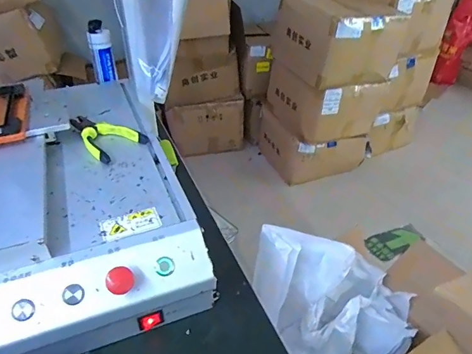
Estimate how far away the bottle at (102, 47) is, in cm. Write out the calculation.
Edges: (95, 19), (106, 82)
True size across the line of sight ≈ 14.2 cm
Size in pixels = √((106 - 95)² + (82 - 19)²) = 64 px
Focal length ≈ 380 px
Distance = focal length · true size / size in pixels = 380 · 14.2 / 64 = 84.3 cm
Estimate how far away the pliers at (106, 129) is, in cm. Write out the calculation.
Edges: (69, 123), (149, 141)
True size across the line of sight ≈ 13.7 cm
Size in pixels = √((149 - 69)² + (141 - 123)²) = 82 px
Distance = focal length · true size / size in pixels = 380 · 13.7 / 82 = 63.5 cm
